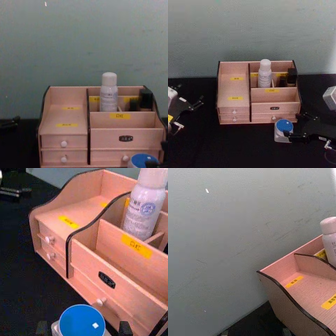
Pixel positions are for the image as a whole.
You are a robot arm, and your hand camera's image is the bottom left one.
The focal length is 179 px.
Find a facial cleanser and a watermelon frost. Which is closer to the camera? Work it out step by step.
Facial cleanser: pixel (146, 199), depth ≈ 22.4 cm
Watermelon frost: pixel (81, 328), depth ≈ 20.1 cm
Compare the depths: 20.1 < 22.4
Closer to the camera: watermelon frost
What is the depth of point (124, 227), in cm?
27.0
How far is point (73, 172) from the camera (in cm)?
57.7
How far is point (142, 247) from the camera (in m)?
0.24
